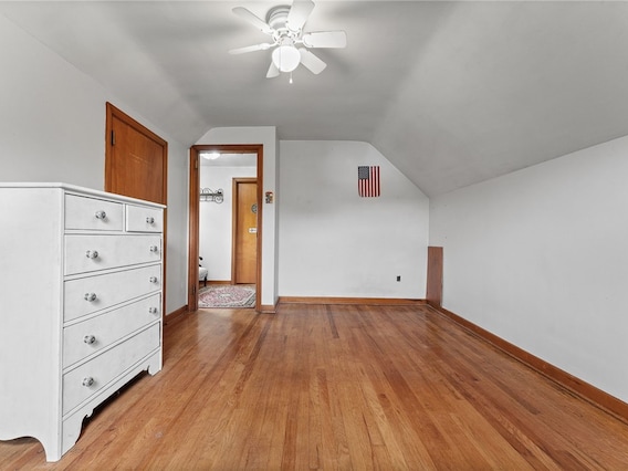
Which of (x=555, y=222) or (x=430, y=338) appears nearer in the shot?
(x=555, y=222)

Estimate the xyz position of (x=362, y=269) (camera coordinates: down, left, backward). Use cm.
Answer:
(49, -68, -405)

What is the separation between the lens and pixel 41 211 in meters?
1.10

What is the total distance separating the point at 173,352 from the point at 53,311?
1299 millimetres

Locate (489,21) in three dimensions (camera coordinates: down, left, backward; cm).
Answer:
(-119, -97, -158)

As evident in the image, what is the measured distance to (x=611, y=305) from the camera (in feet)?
5.40

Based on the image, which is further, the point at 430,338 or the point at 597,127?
the point at 430,338

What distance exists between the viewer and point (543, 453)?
4.13ft

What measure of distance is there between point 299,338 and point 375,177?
246 centimetres

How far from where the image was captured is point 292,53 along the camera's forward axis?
5.65ft

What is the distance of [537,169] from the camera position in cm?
220

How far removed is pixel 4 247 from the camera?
1.09 metres

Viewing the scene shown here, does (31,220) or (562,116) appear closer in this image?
(31,220)

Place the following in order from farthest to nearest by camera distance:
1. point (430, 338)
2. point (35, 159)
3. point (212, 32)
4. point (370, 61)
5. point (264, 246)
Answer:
1. point (264, 246)
2. point (430, 338)
3. point (370, 61)
4. point (212, 32)
5. point (35, 159)

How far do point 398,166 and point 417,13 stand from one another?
2362mm

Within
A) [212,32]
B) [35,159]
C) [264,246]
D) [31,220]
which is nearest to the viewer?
[31,220]

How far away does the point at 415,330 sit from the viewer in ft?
9.71

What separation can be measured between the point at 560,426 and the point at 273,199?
3067 mm

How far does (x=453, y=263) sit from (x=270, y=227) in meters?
2.28

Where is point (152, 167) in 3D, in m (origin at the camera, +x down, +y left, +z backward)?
(-0.68, 1.62, -2.72)

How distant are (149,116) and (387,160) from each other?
9.86 ft

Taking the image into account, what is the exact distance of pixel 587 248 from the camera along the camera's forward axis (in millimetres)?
1799

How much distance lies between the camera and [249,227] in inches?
217
